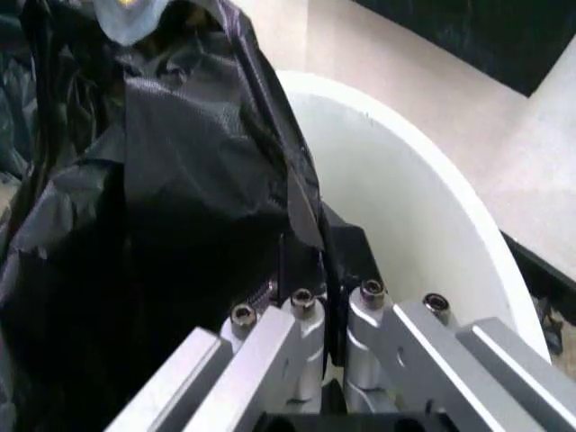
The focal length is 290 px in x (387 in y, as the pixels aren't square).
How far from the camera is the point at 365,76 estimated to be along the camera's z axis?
0.446m

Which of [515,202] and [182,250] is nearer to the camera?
[182,250]

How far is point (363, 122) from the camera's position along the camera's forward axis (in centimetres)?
20.4

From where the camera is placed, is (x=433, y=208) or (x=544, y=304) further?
(x=544, y=304)

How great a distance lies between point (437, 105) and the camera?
40.0 cm

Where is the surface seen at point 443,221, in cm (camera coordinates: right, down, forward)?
(10.1, 0.3, 18.3)

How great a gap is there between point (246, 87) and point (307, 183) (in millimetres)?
43

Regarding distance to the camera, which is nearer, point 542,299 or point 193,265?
point 193,265

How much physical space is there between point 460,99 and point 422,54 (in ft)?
0.218

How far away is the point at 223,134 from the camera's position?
130mm

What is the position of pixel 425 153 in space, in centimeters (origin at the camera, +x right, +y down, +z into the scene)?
(9.1, -3.0, 18.6)

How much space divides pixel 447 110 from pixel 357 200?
0.251 meters

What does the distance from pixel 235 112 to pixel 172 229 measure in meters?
0.054

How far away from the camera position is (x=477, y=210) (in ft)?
0.551

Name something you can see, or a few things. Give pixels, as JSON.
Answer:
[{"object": "film", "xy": [215, 206]}]

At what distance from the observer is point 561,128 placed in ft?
1.072

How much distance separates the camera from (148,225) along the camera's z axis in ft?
0.483

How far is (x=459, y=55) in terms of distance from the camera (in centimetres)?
31.8
